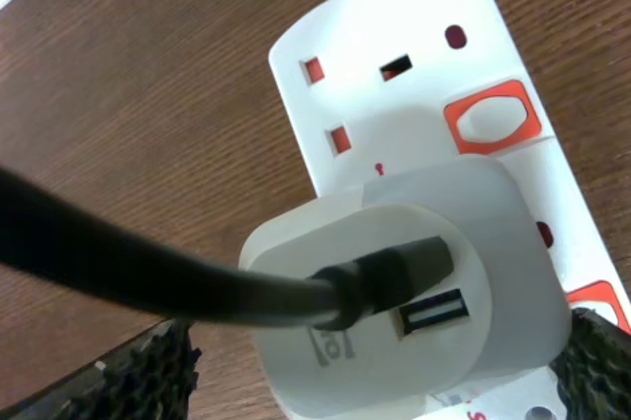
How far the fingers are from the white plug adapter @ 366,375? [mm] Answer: The straight-line distance between the gripper tips and the white plug adapter @ 366,375 is 12 mm.
